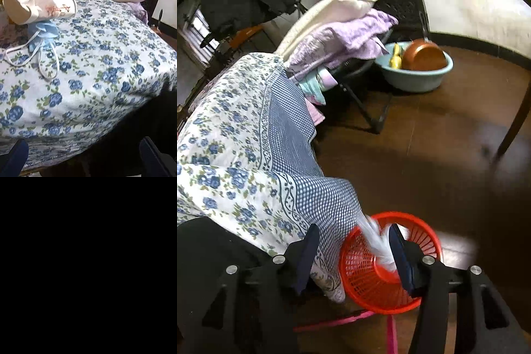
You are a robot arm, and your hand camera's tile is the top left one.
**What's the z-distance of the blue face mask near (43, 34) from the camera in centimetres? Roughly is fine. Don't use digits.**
Eighteen centimetres

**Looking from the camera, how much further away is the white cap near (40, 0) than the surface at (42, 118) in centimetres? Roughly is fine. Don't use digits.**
Two centimetres

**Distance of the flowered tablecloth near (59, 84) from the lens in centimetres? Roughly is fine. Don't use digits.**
Sixteen centimetres

